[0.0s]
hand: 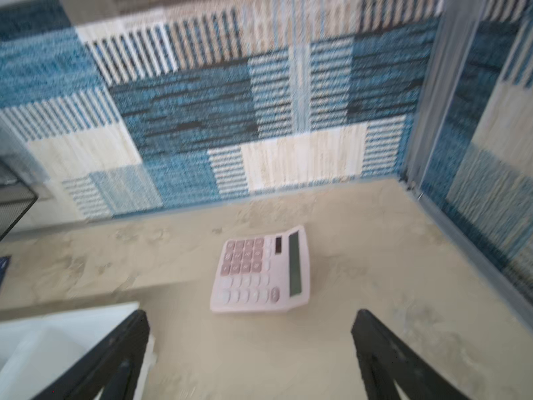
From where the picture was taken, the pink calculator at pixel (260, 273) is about thirteen inches away.
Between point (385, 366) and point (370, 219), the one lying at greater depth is point (370, 219).
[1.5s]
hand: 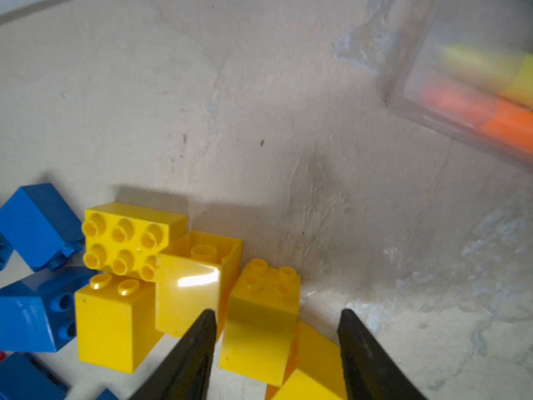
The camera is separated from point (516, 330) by four inches.
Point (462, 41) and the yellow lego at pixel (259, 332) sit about six inches from each other.
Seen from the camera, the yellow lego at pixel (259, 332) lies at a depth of four inches.
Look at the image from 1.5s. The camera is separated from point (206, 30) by four inches.
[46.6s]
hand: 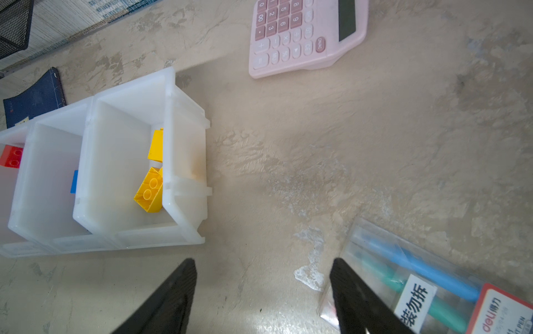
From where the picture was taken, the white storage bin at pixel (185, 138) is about nine inches away.
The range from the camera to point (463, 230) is seven inches.
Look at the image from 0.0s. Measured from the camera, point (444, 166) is seventeen inches away.
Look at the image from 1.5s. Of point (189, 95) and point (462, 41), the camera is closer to point (462, 41).
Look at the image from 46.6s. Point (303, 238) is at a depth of eight inches.
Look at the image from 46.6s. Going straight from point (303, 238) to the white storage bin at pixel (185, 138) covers seven inches.
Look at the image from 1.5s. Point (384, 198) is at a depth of four inches.
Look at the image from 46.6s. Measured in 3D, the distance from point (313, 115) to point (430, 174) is five inches.
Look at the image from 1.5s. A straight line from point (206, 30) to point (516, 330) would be nine inches long.
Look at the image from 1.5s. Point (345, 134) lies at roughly four inches from the camera.
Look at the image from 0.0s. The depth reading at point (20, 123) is fifteen inches.
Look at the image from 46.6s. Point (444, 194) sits seven inches from the camera.
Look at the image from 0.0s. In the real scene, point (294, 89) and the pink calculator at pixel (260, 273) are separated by twelve inches, point to point.
